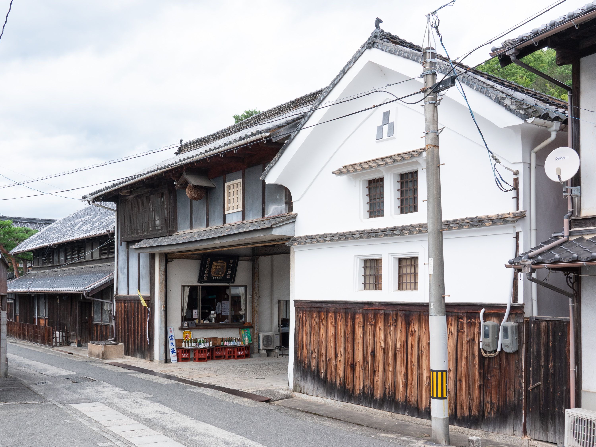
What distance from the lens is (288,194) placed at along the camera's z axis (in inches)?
581

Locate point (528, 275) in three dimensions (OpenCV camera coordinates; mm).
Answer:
(3263, 737, 7805)

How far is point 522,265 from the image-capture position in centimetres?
764

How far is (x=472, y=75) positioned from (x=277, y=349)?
14.0 metres

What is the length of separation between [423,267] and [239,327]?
39.3 ft

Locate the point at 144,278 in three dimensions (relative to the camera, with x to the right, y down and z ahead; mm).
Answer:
(-5905, 2123, 21125)

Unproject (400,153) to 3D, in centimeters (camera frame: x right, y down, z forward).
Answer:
(210, -144, 1132)

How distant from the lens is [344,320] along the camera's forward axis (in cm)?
1236

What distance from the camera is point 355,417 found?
11.2 m

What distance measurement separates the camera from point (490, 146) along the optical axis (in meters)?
9.79

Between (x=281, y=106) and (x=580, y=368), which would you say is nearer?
(x=580, y=368)

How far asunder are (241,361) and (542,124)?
47.2ft

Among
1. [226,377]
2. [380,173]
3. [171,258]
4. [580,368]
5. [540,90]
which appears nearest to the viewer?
[580,368]

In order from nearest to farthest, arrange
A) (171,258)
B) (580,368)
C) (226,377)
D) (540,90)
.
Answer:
(580,368) < (226,377) < (171,258) < (540,90)

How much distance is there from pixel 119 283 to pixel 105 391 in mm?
9307

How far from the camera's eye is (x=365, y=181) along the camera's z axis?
12.4m

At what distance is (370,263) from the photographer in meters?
12.1

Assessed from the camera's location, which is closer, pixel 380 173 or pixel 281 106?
pixel 380 173

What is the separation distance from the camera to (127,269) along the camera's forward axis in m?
22.5

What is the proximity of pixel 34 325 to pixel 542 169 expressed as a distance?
28.2m

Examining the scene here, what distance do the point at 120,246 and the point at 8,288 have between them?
14850 mm

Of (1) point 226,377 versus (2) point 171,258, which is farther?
(2) point 171,258

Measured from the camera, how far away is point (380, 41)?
11.5m
